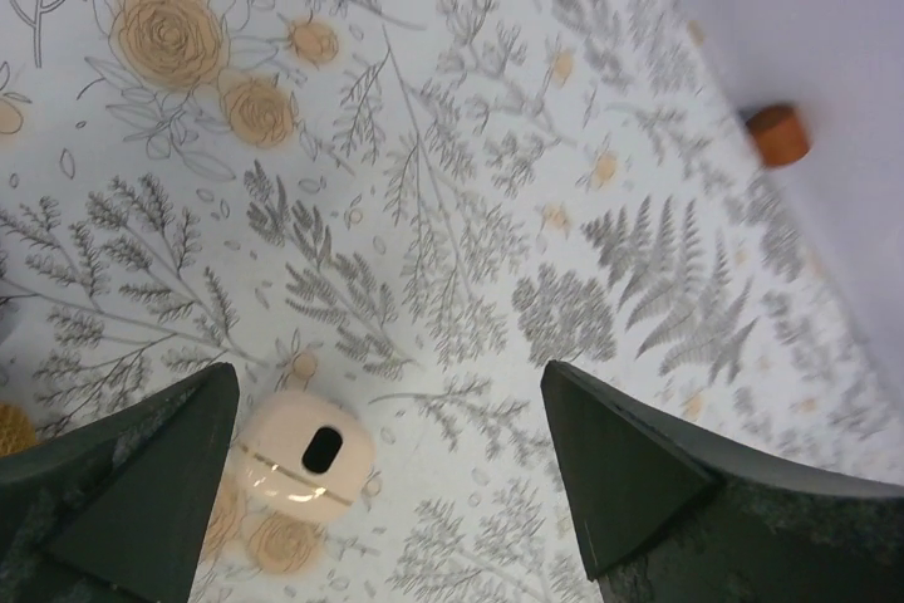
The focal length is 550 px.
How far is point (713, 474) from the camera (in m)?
0.073
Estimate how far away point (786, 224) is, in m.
0.362
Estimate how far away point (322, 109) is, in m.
0.229
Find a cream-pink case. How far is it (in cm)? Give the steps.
Location: (306, 446)
Endpoints: (248, 425), (361, 488)
Apparent size = √((361 - 248)² + (488 - 425)²) = 129 px
Physical size ≈ 5.1 cm
Distance from the camera = focal length · physical size / apparent size = 550 · 5.1 / 129 = 21.7 cm
